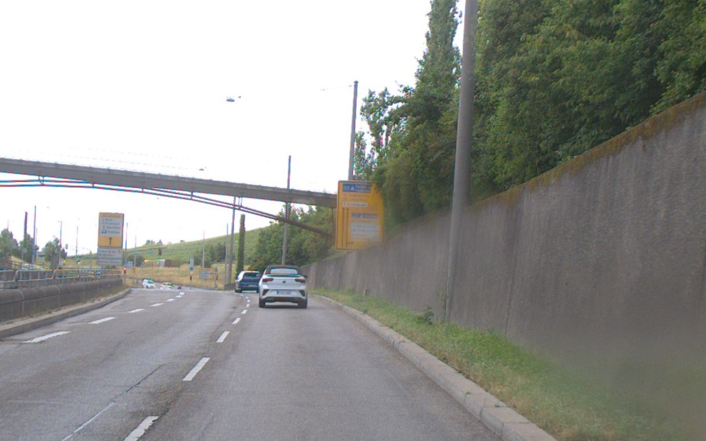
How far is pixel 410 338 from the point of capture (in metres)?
18.4

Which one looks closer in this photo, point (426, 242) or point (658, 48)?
point (658, 48)

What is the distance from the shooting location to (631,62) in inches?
588

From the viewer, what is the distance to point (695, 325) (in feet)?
28.5

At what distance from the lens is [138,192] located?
231ft

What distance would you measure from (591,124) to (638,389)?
9.33 meters

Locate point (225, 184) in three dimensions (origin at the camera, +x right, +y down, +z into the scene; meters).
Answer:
(-8.83, -2.40, 68.56)

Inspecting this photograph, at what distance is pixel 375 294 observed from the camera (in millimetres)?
36644

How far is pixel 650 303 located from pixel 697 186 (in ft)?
4.36

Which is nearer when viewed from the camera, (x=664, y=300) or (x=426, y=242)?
(x=664, y=300)

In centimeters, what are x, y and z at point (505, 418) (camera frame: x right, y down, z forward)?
(141, 174, 909)

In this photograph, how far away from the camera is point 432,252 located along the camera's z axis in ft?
84.7

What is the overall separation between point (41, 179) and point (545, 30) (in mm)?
55243

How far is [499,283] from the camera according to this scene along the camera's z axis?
17104 mm

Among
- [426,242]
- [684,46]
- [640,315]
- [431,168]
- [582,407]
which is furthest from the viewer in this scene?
[431,168]

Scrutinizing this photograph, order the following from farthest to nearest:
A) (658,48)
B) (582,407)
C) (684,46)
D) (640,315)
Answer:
(658,48) → (684,46) → (640,315) → (582,407)

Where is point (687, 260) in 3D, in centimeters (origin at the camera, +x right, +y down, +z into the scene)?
(304, 35, 904)

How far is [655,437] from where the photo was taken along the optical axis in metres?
7.61

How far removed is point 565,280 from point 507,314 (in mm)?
3373

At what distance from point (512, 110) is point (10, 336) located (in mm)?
11798

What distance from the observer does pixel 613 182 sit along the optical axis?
38.2 ft

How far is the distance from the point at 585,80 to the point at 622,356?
22.7 ft

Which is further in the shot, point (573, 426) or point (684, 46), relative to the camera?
point (684, 46)
